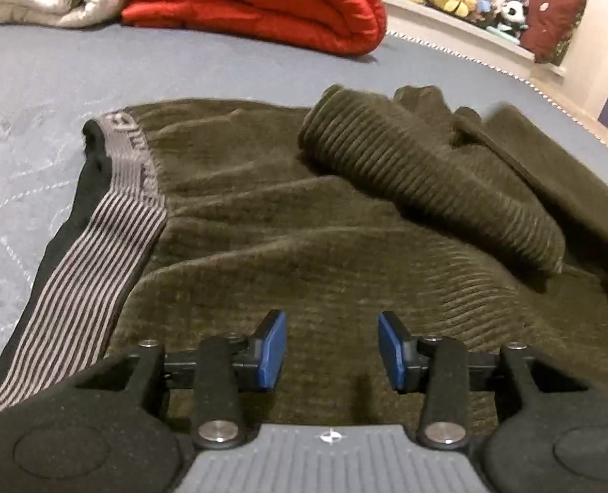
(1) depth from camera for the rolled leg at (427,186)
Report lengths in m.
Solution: 0.282 m
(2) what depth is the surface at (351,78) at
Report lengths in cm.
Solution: 67.0 cm
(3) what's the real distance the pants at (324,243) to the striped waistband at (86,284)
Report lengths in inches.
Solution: 5.4 in
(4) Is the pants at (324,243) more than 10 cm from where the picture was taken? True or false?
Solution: true
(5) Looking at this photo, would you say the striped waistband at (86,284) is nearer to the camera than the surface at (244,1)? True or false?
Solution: true
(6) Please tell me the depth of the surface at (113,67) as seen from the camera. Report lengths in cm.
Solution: 48.6 cm
